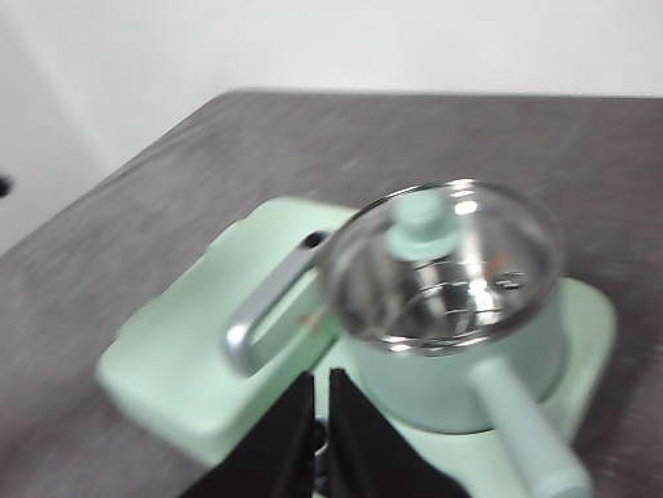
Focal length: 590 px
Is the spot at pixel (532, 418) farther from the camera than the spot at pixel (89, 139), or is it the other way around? the spot at pixel (89, 139)
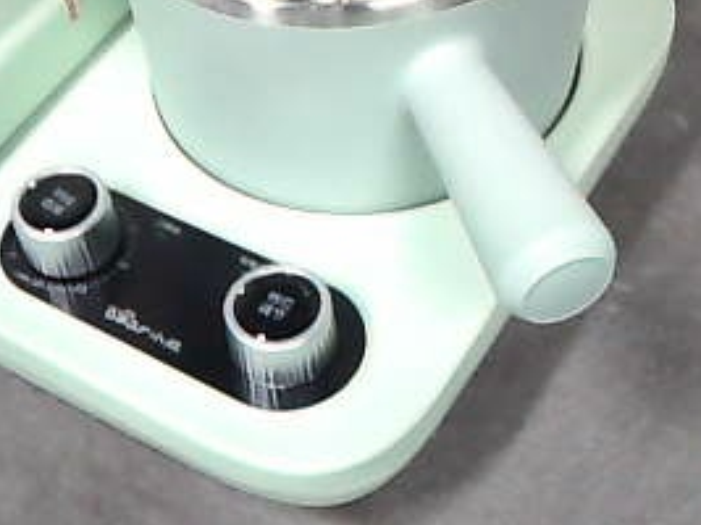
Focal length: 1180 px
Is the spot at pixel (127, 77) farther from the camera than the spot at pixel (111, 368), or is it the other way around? the spot at pixel (127, 77)
